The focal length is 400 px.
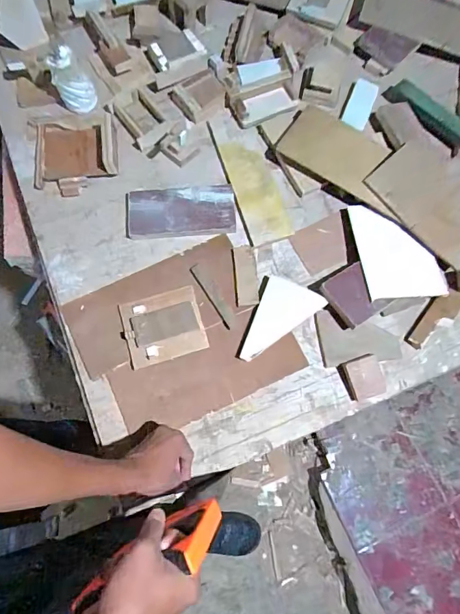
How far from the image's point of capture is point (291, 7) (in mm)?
875

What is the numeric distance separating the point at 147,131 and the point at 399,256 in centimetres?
54.8

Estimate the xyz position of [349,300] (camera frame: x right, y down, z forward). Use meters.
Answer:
(0.200, -0.011, 0.664)

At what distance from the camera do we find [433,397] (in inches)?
48.77

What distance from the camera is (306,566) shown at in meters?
1.193

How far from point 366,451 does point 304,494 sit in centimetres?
23.8

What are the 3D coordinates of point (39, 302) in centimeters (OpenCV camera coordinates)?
(-70.0, -1.8, 146.0)

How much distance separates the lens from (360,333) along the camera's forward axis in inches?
26.75

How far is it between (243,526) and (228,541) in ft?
0.203

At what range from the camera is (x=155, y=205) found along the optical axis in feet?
2.405

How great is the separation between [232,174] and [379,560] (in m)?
1.110

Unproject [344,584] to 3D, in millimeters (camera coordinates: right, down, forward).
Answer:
(336, 816, 1167)

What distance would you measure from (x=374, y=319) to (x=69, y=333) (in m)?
0.536

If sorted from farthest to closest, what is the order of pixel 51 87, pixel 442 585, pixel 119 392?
pixel 442 585
pixel 51 87
pixel 119 392

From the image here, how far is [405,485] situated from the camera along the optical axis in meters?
1.164

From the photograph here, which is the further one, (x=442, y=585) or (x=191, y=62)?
(x=442, y=585)

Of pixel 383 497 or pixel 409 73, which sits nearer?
pixel 409 73

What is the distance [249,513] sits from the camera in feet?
4.070

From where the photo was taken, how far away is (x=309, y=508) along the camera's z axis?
1227 millimetres

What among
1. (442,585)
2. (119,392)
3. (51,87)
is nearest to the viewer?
(119,392)

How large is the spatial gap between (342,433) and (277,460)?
230 mm

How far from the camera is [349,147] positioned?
0.806m

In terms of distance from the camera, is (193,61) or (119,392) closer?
(119,392)
